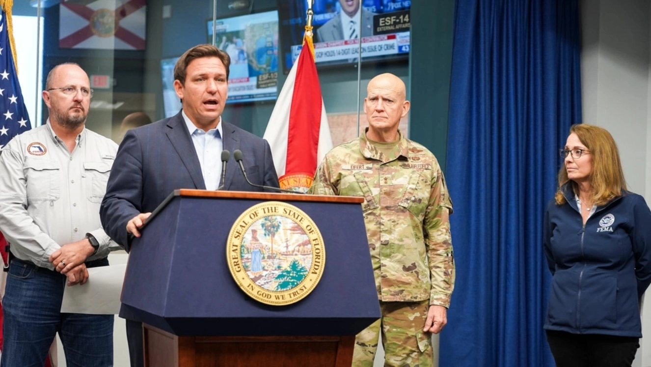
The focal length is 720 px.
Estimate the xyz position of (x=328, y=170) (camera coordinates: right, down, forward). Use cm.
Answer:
(1, -5, 277)

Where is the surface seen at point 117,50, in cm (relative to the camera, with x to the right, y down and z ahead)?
(-129, -82, 447)

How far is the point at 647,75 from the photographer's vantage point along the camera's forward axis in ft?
15.4

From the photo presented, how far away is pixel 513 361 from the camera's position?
437cm

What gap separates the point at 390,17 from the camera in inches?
187

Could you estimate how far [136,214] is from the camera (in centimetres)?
193

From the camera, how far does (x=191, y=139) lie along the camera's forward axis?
2111 mm

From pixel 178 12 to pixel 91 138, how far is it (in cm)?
185

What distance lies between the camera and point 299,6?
15.6ft

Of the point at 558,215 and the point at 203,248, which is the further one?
the point at 558,215

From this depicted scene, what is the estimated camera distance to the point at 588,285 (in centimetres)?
302

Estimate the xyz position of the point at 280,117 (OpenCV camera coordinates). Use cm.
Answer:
(-24, -35, 387)

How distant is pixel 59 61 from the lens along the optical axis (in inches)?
169

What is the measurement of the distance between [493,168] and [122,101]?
7.62 feet

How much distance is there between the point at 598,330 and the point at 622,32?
2.37 m

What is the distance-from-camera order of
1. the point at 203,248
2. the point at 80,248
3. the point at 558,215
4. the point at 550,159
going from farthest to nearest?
the point at 550,159 → the point at 558,215 → the point at 80,248 → the point at 203,248

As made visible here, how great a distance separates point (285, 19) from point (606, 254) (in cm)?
262

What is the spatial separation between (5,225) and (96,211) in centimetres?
33

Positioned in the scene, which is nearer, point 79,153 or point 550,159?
point 79,153

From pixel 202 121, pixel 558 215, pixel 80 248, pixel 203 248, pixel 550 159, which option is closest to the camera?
pixel 203 248

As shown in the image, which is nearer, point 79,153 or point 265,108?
point 79,153

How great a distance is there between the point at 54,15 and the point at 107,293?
228 centimetres

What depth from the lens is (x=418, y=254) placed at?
269 centimetres
